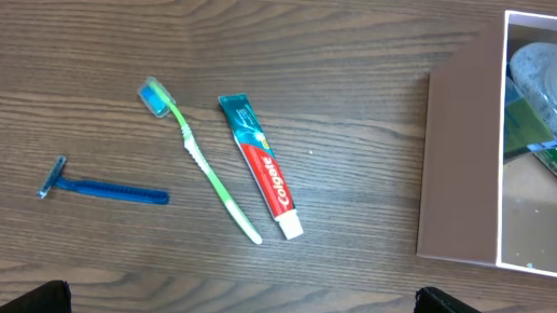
| true width of the toothpaste tube at (249, 136) (cm) | 2.3 |
| physical length of the toothpaste tube at (249, 136) (cm) | 14.3 |
| lens-to-box at (515, 239) distance (cm) | 32.4 |
| point-to-point distance the box at (515, 239)–the toothpaste tube at (249, 136) (cm) | 26.7 |
